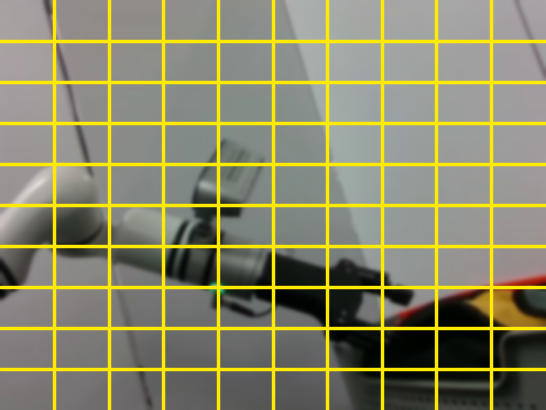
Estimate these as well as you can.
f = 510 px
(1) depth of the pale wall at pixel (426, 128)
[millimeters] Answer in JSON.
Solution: {"value_mm": 719}
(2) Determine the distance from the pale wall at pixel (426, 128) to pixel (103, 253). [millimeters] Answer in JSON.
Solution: {"value_mm": 458}
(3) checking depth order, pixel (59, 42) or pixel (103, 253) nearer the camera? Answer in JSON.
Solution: {"value": "pixel (103, 253)"}
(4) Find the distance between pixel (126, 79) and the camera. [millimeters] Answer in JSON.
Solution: {"value_mm": 832}
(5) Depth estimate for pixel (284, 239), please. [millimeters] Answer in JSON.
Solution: {"value_mm": 834}
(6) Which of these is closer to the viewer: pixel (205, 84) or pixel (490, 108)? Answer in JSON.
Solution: {"value": "pixel (490, 108)"}
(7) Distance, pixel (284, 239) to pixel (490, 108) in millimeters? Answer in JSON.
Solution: {"value_mm": 364}
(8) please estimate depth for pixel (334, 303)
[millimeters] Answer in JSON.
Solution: {"value_mm": 488}
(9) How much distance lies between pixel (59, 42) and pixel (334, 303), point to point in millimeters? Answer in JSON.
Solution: {"value_mm": 624}
